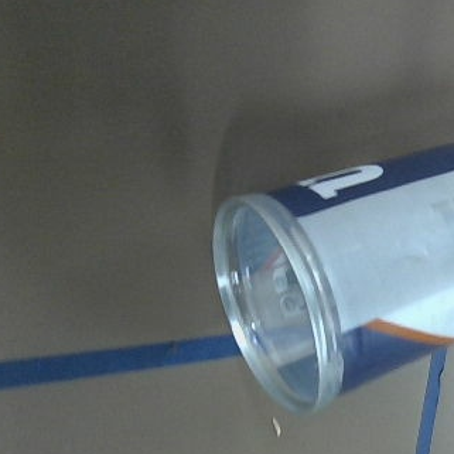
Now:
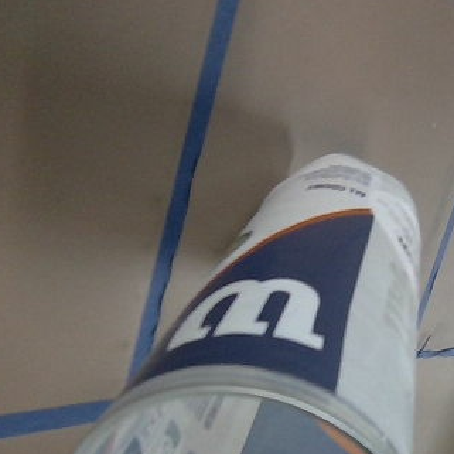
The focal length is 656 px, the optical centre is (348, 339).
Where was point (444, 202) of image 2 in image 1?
out of view
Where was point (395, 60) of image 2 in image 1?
out of view
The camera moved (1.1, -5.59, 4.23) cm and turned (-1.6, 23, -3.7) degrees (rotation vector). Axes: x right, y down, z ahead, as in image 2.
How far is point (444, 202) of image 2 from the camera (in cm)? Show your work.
In image 1: out of view, so can't triangulate
Depth by eye ≈ 43.3 cm
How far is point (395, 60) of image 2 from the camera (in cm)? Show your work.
In image 1: out of view, so can't triangulate
Depth by eye ≈ 34.0 cm
